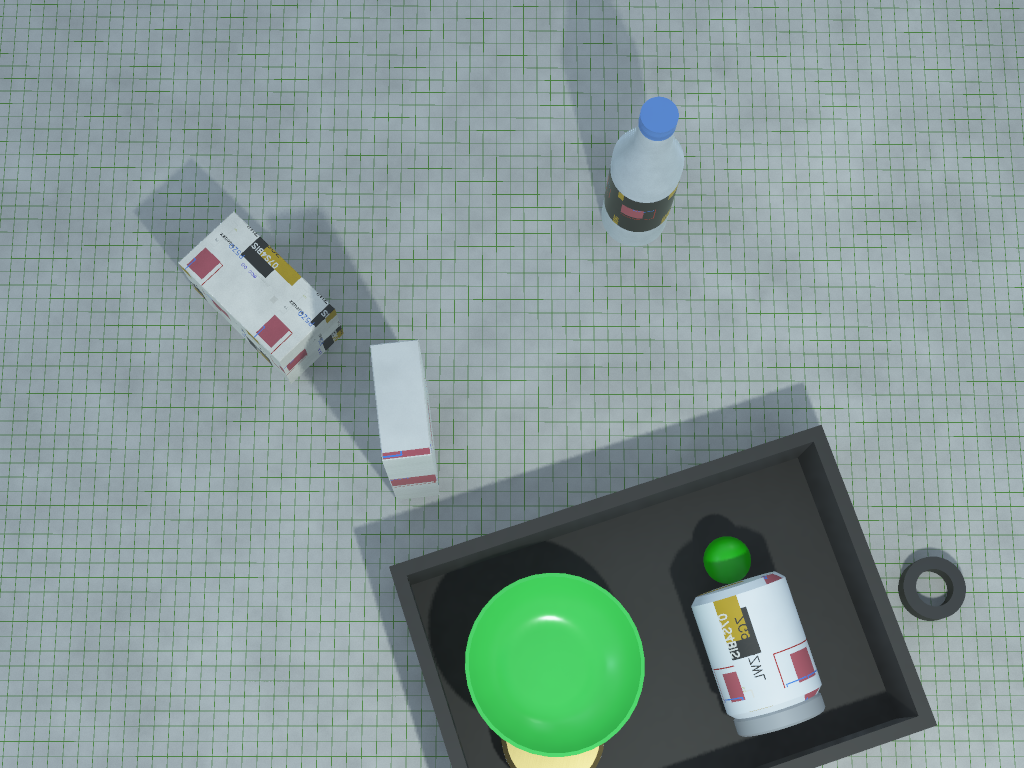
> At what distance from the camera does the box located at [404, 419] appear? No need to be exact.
121 cm
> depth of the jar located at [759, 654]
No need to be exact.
125 cm
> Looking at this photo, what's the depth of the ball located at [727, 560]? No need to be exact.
131 cm
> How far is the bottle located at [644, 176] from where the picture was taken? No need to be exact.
129 cm
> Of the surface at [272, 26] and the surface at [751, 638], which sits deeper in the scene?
the surface at [272, 26]
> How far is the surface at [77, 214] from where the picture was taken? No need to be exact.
144 cm
